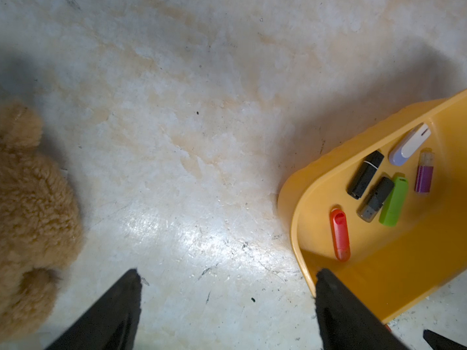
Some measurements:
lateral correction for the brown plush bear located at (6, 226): Left: 15.2cm.
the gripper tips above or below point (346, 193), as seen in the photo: Below.
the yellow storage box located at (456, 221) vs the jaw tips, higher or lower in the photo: Higher.
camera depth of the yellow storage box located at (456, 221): 24.9cm.
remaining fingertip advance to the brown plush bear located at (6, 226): 4.8cm.
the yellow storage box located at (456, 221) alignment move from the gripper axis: Right: 25.4cm / down: 8.8cm.
